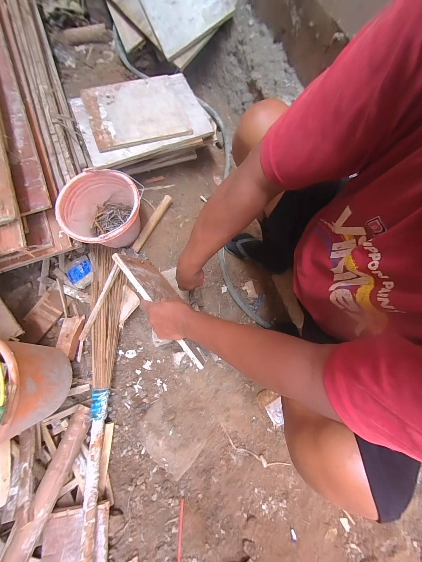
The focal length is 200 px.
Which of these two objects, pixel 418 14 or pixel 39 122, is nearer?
pixel 418 14

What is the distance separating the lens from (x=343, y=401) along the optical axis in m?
0.205

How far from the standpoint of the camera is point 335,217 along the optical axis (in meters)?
0.312

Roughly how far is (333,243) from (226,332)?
0.225 m

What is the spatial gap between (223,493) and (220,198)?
83.4 cm

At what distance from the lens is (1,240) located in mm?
515

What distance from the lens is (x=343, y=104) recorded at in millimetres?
192

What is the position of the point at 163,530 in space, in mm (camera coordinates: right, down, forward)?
(-146, 767, 619)

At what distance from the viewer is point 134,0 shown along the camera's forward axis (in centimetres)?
89.0

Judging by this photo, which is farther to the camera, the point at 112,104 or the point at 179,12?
the point at 179,12

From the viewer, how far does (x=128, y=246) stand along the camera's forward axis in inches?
30.07

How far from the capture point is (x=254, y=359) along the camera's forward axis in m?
0.280

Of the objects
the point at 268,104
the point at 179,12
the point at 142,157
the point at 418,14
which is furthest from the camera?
the point at 179,12

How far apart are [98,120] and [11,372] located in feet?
2.539

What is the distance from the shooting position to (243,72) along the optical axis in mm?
854

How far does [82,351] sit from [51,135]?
2.622 ft

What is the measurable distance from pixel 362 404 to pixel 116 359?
72.3 centimetres

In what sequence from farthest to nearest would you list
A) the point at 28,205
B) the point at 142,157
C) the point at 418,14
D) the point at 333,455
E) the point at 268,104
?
the point at 142,157 > the point at 28,205 > the point at 268,104 > the point at 333,455 > the point at 418,14

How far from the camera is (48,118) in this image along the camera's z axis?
2.499ft

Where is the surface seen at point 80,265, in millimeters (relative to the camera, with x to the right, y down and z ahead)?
(-493, -60, 765)

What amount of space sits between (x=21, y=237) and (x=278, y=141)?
643 millimetres

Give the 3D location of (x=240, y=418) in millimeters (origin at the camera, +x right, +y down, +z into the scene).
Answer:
(95, 448, 654)

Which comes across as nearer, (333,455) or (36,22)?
(333,455)
